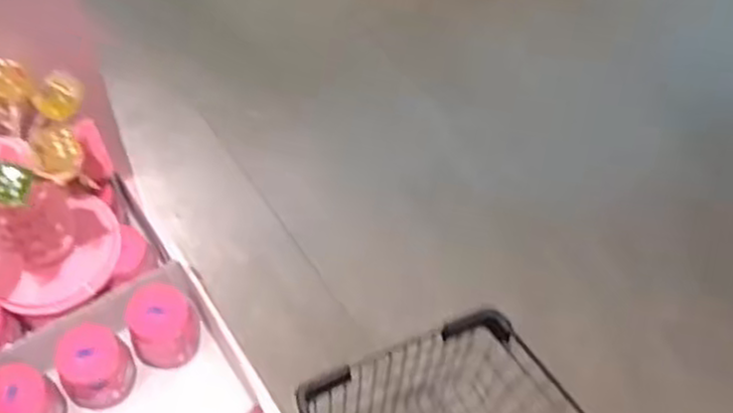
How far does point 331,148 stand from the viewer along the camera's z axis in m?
2.31

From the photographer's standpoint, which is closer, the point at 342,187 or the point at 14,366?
the point at 14,366

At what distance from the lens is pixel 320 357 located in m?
1.79

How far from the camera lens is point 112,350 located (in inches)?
26.94

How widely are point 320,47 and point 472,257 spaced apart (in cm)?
86.7

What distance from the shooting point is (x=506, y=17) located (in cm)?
239.4

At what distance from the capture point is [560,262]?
2.01m

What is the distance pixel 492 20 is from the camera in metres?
2.40

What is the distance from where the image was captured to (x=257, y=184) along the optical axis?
2.22 m

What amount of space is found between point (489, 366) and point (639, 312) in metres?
0.85

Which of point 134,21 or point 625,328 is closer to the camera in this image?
point 625,328

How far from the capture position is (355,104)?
2364 mm

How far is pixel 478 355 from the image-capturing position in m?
1.18

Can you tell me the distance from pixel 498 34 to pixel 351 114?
1.743 ft

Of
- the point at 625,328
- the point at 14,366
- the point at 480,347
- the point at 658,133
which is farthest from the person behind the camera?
the point at 658,133

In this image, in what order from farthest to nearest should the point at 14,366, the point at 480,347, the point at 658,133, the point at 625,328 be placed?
the point at 658,133, the point at 625,328, the point at 480,347, the point at 14,366

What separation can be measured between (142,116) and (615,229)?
1396 millimetres

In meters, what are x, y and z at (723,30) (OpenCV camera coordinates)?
(1.097, -0.543, 2.324)

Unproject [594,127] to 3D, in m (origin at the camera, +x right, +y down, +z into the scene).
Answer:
(0.654, -0.227, 2.160)

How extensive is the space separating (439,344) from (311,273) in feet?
3.11

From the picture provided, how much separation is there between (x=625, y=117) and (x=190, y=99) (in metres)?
1.31

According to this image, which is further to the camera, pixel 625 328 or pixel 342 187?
pixel 342 187

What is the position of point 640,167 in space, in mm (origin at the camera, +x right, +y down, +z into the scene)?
(753, -108, 2075)
